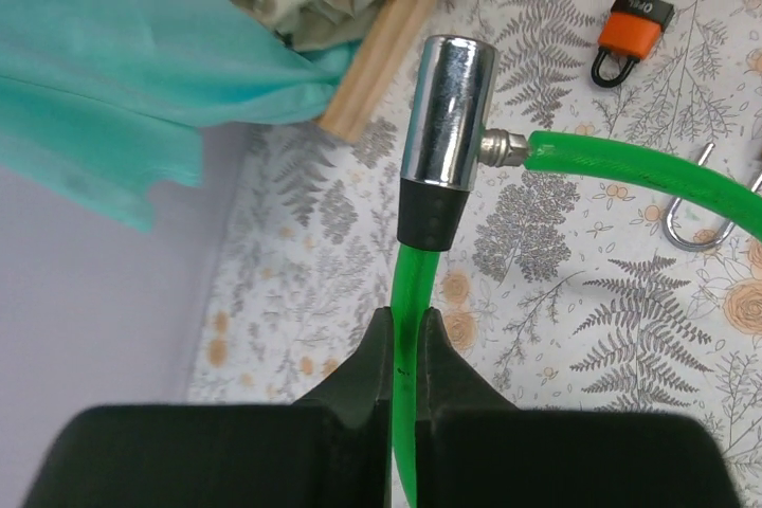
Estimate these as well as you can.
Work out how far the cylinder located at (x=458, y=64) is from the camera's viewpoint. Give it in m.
roughly 0.117 metres

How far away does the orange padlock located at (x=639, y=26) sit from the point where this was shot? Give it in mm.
roughly 362 millimetres

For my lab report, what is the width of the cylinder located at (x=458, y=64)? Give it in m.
roughly 0.020 metres

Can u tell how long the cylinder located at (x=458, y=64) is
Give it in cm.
roughly 3.8 centimetres

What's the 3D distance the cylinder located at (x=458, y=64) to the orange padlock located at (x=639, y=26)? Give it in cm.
roughly 32.8 centimetres

